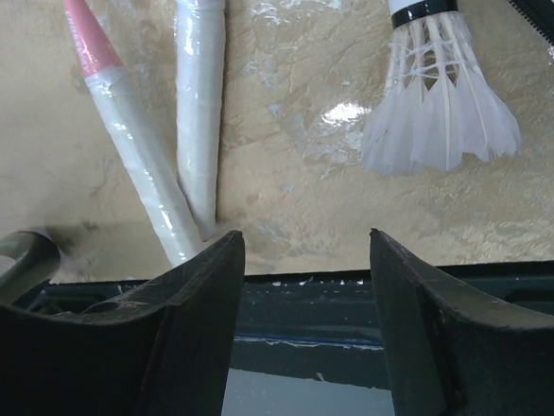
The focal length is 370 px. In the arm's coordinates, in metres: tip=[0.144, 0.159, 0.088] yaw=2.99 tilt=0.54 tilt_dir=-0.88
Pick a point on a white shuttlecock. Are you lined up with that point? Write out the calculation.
White shuttlecock: pixel (440, 112)
Going straight down, the gripper lands at: (366, 160)
Error right in the image ≈ 0.040 m
Error up in the image ≈ 0.049 m
Image right, in the arm's axes = (cos(yaw), sin(yaw)) = (cos(2.99), sin(2.99)) = (-0.989, 0.151)
Image up, in the arm's axes = (-sin(yaw), cos(yaw)) = (-0.151, -0.989)
Move = error right × image right + error up × image up = 0.040 × (-0.989, 0.151) + 0.049 × (-0.151, -0.989) = (-0.047, -0.042) m
Target = tip + move = (0.144, 0.159) + (-0.047, -0.042) = (0.097, 0.117) m
Length of the move = √((-0.047)² + (-0.042)²) = 0.063 m
Lined up (within 0.02 m)? 0.063 ≥ 0.02, so no
